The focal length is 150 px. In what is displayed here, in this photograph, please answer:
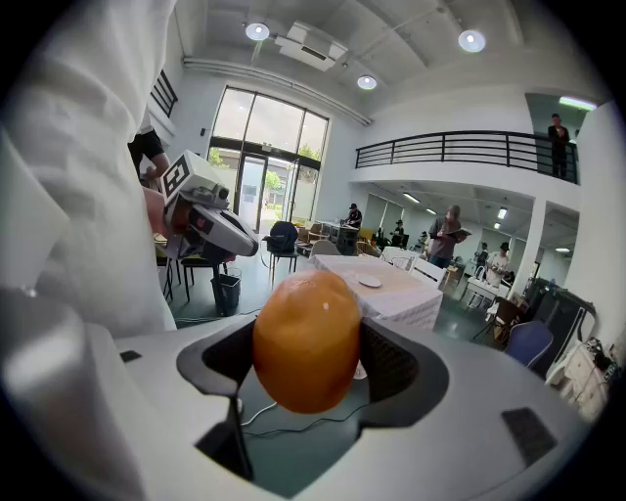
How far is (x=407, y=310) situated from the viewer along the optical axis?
1.925ft

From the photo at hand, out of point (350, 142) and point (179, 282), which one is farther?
point (350, 142)

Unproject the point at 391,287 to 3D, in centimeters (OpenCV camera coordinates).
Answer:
(47.0, 23.2, 80.0)

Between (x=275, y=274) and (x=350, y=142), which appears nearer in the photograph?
(x=275, y=274)

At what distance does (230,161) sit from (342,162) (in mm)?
3626

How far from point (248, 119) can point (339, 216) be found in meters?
4.308

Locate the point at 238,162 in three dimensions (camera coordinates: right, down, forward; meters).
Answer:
(-2.108, -2.425, 3.608)

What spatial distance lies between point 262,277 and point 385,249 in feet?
7.695

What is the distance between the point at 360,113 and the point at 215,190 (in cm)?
608.1

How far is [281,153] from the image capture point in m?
4.017

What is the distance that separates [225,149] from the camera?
3.300 m

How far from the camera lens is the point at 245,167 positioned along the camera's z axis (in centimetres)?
378.5

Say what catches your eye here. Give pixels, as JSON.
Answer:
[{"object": "round orange food", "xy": [306, 339]}]

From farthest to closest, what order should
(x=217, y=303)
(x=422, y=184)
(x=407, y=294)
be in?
1. (x=422, y=184)
2. (x=217, y=303)
3. (x=407, y=294)

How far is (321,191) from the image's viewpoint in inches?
185.94

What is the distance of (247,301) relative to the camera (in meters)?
1.562

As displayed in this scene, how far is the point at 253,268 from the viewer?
239.8cm

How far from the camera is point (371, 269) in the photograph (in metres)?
1.045
